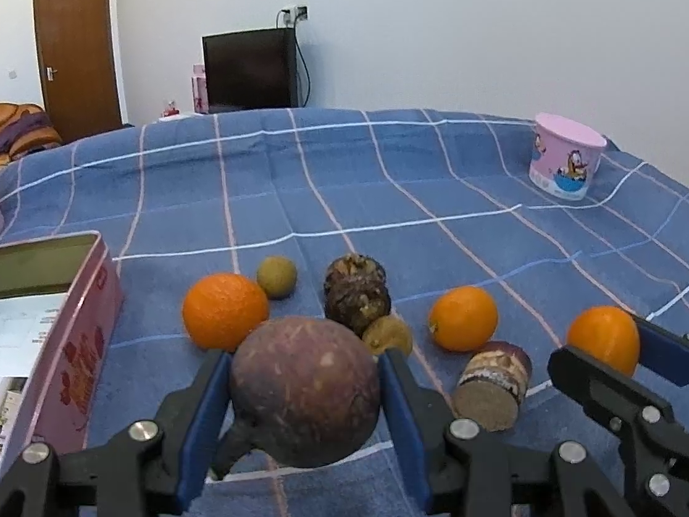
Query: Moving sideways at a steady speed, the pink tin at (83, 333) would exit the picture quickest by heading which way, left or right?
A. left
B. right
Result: A. left
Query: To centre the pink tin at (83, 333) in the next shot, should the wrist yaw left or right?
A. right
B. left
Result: B. left
